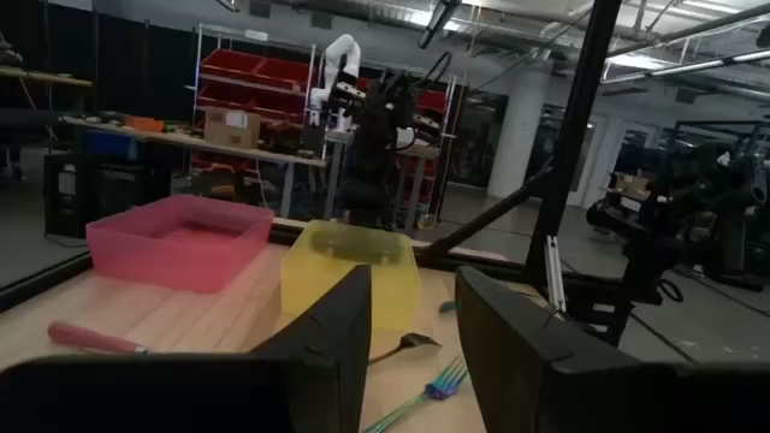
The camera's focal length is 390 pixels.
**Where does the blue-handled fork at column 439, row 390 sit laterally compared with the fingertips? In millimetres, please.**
right: 43 millimetres

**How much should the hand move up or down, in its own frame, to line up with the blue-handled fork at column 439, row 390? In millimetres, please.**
down: 250 millimetres

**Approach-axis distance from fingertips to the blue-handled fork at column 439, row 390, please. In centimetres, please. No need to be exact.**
about 22 centimetres

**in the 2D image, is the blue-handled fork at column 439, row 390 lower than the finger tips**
yes

